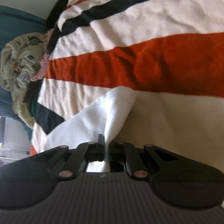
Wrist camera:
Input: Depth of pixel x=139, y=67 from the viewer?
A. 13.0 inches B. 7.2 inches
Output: B
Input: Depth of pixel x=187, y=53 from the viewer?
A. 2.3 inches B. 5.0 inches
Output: B
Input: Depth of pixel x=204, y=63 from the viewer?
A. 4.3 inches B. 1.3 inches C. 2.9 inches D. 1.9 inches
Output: A
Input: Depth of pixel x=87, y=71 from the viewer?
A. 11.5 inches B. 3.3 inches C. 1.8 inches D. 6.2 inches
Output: A
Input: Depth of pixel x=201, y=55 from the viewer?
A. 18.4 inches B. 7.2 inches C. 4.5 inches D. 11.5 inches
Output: C
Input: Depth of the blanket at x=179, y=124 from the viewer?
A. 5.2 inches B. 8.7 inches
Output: A
